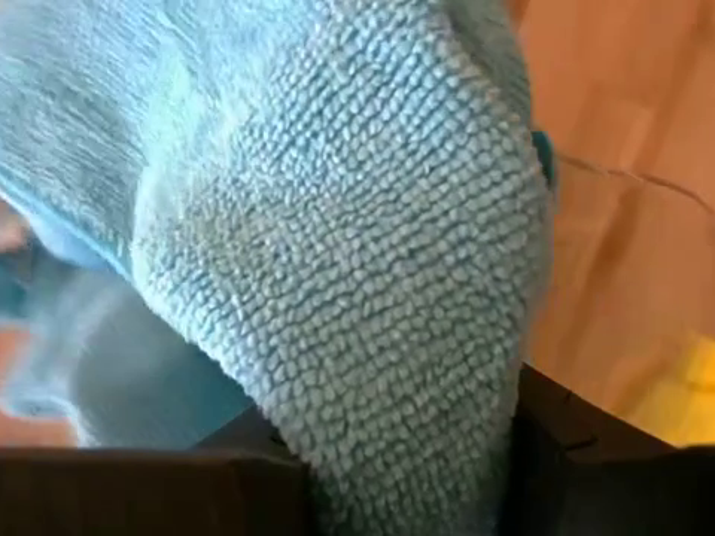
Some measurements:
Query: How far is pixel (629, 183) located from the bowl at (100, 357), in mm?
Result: I can't answer that: there isn't a bowl in the photo.
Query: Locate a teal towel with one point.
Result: (334, 253)
